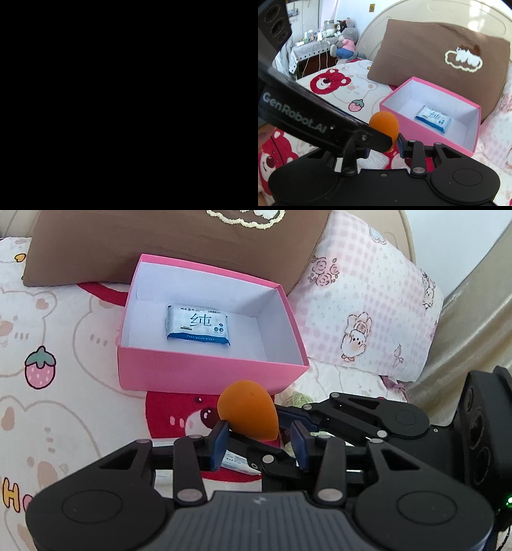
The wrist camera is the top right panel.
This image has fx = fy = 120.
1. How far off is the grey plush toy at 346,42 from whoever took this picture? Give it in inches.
37.2 in
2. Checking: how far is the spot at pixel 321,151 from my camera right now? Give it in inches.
2.9 in
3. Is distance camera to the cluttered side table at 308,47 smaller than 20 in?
no
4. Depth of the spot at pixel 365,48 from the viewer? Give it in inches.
36.4 in
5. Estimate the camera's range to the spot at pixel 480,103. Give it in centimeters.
32.6 cm
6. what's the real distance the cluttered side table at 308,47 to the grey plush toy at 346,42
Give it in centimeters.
38.4 cm
